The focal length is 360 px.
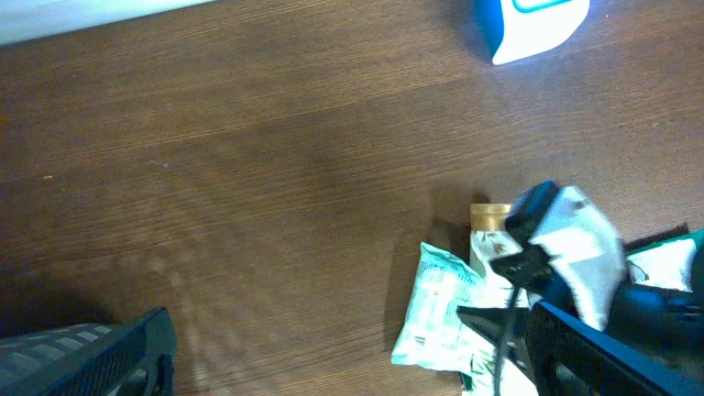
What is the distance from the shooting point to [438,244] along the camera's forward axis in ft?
1.284

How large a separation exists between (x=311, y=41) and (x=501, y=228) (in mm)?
287

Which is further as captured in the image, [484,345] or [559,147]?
[559,147]

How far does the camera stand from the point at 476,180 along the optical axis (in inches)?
15.63

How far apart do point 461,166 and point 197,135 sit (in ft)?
0.965

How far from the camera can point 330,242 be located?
0.389 m

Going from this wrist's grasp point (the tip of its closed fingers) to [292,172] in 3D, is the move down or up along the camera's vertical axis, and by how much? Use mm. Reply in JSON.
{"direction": "up", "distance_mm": 63}

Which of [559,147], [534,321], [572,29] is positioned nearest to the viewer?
[534,321]

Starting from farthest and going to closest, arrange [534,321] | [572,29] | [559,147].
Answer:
[559,147] → [572,29] → [534,321]

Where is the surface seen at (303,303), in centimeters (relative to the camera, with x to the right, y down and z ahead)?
(-5.4, 11.2, 38.3)

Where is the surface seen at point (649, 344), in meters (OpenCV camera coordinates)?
(0.162, 0.080, 0.193)

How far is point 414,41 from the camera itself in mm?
406

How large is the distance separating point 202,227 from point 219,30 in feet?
0.728

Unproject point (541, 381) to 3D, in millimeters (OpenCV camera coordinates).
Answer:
(47, 46, 88)

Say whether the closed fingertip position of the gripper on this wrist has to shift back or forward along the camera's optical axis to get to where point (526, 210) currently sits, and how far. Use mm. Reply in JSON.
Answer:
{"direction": "forward", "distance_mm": 114}

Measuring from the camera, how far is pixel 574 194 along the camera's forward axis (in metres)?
0.217

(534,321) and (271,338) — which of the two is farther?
(271,338)

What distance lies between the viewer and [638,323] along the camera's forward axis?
198 millimetres

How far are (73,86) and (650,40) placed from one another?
2.172ft

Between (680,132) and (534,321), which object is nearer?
(534,321)

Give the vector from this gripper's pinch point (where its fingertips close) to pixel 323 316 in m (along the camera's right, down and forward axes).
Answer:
(-0.030, 0.093, 0.288)

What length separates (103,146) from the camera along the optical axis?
15.32 inches

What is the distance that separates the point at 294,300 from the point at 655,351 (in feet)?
0.979

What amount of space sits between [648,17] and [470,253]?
0.351m

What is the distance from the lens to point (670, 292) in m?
0.201

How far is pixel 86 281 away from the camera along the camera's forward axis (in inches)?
14.93

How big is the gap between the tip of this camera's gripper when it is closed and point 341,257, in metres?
0.294
